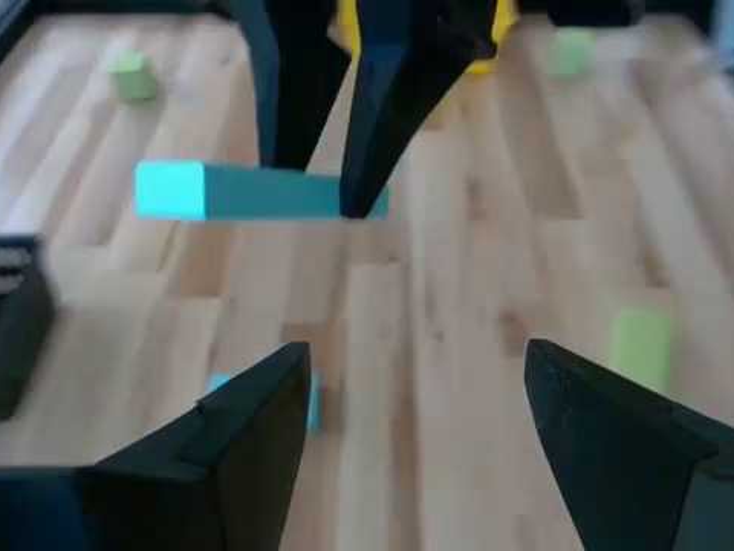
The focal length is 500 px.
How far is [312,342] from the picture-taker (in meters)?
0.318

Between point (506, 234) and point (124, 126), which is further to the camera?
point (124, 126)

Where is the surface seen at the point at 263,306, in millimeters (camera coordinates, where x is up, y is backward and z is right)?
(-21, -334, -69)

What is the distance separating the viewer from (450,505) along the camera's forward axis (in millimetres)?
259

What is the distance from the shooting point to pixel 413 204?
0.385 metres

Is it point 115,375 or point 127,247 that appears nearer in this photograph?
point 115,375

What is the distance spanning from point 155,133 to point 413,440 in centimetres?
34.5

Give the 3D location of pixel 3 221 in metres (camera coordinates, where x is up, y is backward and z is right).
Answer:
(0.042, -0.385, -0.279)

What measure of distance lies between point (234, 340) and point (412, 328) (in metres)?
0.115

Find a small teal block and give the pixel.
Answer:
(314, 403)

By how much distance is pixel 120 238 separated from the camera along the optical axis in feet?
1.220

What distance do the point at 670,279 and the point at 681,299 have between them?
16 mm

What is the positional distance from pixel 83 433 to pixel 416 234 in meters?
0.248

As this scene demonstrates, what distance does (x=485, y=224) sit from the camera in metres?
0.371

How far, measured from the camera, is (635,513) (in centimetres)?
6.8

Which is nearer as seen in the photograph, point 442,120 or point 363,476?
point 363,476

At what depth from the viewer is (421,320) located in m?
0.325

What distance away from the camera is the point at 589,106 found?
451 mm
